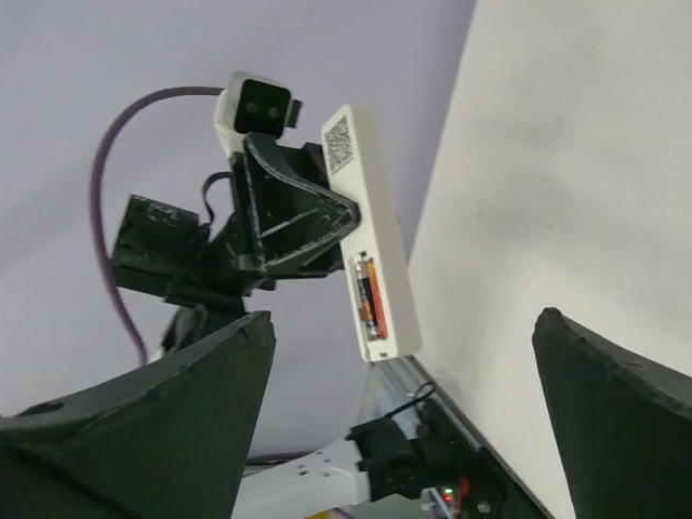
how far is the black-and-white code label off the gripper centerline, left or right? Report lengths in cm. left by 3.7cm
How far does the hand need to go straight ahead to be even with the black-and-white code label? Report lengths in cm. around 14.5cm
